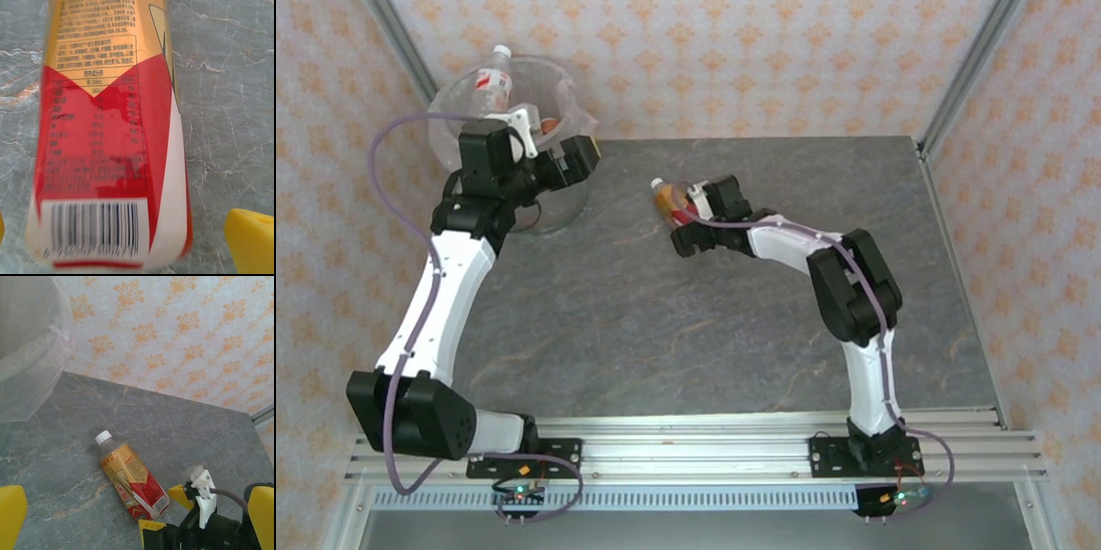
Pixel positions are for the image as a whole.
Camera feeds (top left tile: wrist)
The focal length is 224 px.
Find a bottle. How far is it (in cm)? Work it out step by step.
Location: (110, 142)
Edge pixels: (39, 136), (182, 136)
Apparent span = 182 - 39 = 143 px
Physical span ~ 5.2 cm
Depth = focal length * physical span / apparent span = 224 * 5.2 / 143 = 8.1 cm
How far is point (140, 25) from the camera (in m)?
0.088
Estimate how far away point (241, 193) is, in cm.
12.7
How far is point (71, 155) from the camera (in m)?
0.074
